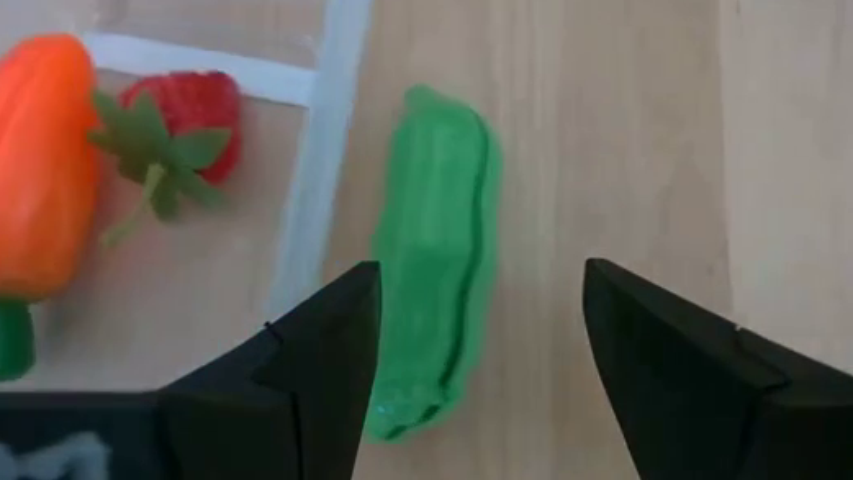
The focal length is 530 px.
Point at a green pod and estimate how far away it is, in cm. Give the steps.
Pixel: (436, 230)
Opposite edges: (425, 425), (443, 97)
Apparent span = √((443 − 425)² + (425 − 97)²) = 328 px
Physical span ≈ 7.9 cm
Distance = focal length × physical span / apparent span = 530 × 7.9 / 328 = 12.8 cm
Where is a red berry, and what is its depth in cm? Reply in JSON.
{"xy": [195, 97], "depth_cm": 13.3}
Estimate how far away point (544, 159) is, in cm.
14.8
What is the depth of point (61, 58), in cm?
13.1
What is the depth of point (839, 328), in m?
0.136
